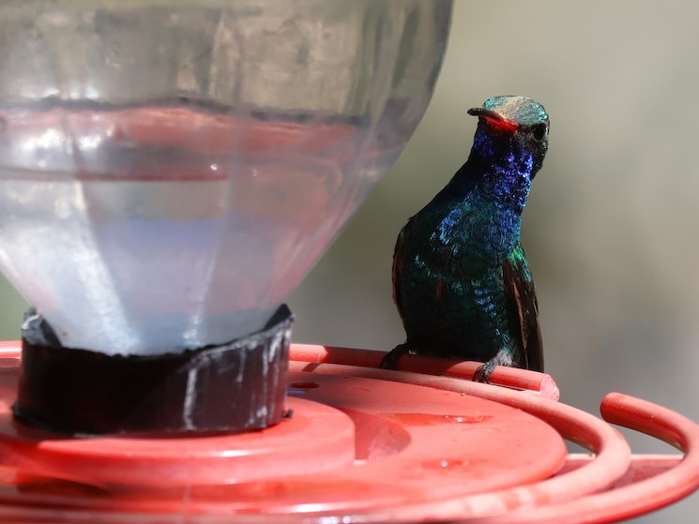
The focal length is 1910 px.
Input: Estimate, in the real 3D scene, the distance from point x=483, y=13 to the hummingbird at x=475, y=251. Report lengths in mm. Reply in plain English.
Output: Close to 115 mm.
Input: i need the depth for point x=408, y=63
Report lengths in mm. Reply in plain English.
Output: I'd say 297 mm.
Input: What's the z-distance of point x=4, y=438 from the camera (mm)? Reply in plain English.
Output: Maybe 278 mm.
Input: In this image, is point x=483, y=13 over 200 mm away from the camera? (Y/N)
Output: Y
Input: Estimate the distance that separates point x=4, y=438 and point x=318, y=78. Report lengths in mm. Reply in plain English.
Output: Approximately 71 mm.
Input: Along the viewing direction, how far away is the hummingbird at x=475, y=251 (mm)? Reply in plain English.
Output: Depth: 460 mm.
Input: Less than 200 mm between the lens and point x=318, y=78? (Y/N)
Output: N
